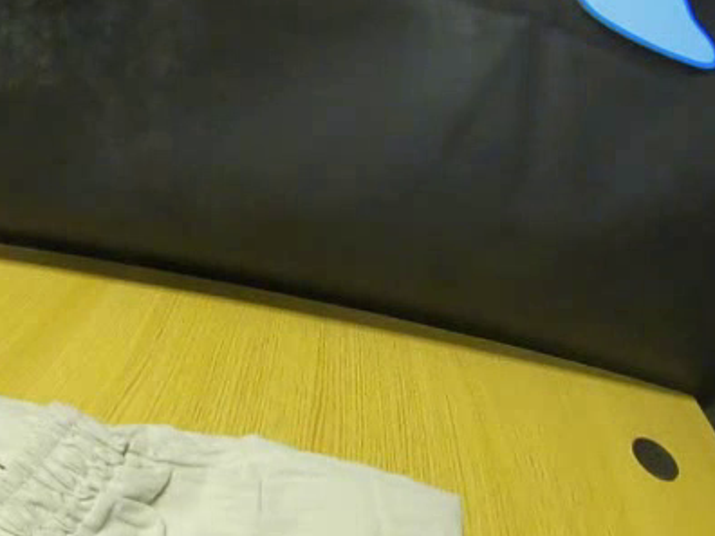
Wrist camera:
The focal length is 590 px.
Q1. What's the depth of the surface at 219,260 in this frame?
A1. 0.507 m

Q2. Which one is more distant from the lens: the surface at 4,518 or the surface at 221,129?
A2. the surface at 221,129

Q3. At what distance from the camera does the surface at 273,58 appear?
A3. 0.428 m

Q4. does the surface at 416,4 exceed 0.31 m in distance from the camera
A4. yes

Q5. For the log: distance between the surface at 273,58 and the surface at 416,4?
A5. 0.129 m

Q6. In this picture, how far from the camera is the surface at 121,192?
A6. 0.471 m

